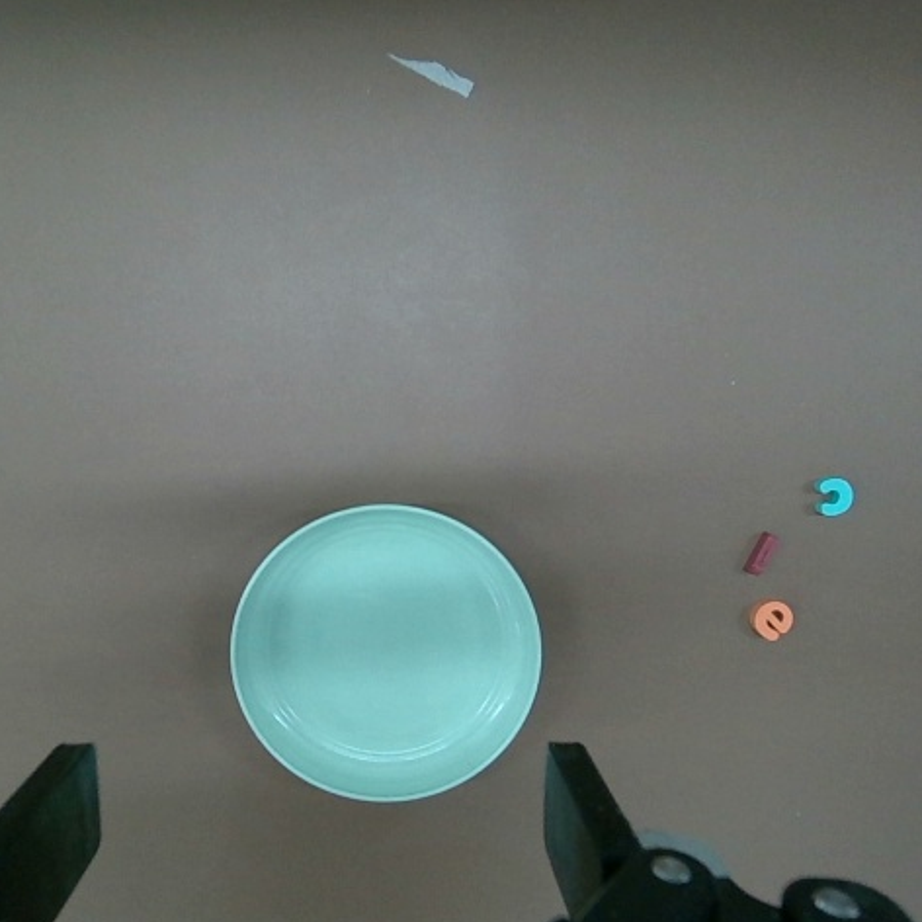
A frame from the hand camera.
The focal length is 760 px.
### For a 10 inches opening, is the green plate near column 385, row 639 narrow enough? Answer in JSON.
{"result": true}

